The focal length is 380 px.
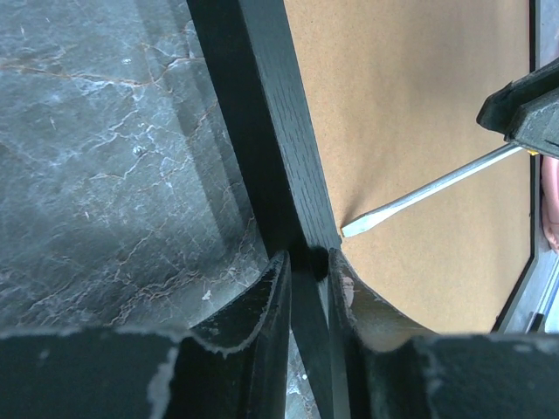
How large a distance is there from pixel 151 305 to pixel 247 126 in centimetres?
6.8

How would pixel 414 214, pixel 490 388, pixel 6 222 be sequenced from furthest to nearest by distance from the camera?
1. pixel 414 214
2. pixel 6 222
3. pixel 490 388

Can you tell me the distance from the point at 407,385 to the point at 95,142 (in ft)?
0.347

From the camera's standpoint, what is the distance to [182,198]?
0.131 metres

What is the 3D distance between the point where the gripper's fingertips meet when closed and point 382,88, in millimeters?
95

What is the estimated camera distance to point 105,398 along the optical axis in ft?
0.105

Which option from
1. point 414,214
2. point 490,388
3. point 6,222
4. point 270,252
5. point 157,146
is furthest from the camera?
point 414,214

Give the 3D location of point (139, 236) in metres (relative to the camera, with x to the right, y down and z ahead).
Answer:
(-0.044, 0.008, 0.123)

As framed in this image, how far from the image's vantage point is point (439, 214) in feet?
0.804

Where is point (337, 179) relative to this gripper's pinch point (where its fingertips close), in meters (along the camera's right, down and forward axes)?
(0.014, -0.032, 0.014)

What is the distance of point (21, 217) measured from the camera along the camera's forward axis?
102mm

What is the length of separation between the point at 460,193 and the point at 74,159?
24.9 centimetres

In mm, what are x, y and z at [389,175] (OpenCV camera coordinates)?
(58, -17, 192)

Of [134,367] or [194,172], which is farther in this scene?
[194,172]

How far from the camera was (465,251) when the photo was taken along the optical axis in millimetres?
285

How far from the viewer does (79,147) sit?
0.109 meters

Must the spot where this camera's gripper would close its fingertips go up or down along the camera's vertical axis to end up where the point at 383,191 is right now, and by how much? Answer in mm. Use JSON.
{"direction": "up", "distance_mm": 28}

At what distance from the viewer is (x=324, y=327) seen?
0.155 meters

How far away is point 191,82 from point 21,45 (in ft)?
0.151

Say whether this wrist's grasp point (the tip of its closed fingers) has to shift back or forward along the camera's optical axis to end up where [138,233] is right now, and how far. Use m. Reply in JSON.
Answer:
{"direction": "back", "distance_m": 0.027}

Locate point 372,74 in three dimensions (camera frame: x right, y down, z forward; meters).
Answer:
(0.045, -0.064, 0.177)

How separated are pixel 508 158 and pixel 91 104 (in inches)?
15.01

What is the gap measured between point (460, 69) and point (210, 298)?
0.742ft

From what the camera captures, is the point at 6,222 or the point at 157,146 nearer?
the point at 6,222

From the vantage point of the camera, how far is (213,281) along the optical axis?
0.469 feet

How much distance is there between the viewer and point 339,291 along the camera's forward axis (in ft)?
0.322

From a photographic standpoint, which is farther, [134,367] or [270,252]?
[270,252]
